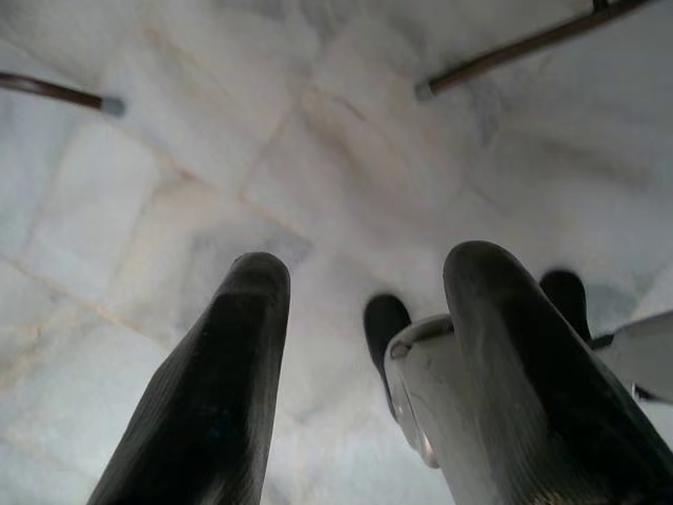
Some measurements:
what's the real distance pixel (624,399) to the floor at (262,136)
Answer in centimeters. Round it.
Roughly 64 centimeters
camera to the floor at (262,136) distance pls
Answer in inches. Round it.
Roughly 26 inches
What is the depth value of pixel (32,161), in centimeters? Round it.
Roughly 66 centimeters
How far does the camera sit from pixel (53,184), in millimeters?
Roughly 662 millimeters
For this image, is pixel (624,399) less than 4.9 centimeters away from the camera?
No
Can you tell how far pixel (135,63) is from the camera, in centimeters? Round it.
Roughly 66 centimeters
